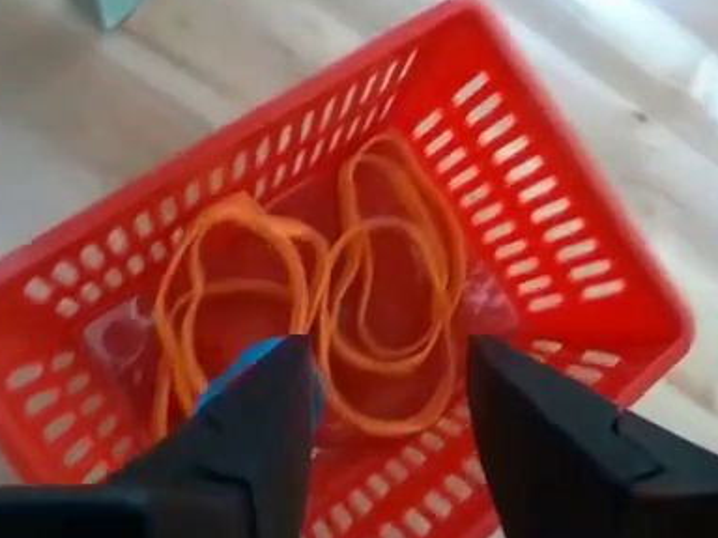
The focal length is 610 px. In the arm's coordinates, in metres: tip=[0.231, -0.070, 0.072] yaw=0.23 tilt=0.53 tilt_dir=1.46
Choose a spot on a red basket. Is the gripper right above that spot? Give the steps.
Red basket: pixel (556, 225)
Where the gripper would land: (327, 346)
Gap right in the image ~ 0.064 m
Gap up in the image ~ 0.035 m
Image right, in the arm's axes = (cos(yaw), sin(yaw)) = (cos(0.23), sin(0.23)) = (0.974, 0.228)
Image up, in the arm's axes = (-sin(yaw), cos(yaw)) = (-0.228, 0.974)
Move = gap right * image right + gap up * image up = 0.064 * (0.974, 0.228) + 0.035 * (-0.228, 0.974) = (0.054, 0.049) m
Target = tip + move = (0.231, -0.070) + (0.054, 0.049) = (0.285, -0.021) m
Length of the move = sqrt(0.054**2 + 0.049**2) = 0.073 m
Lined up (within 0.02 m)? 0.073 >= 0.02, so no
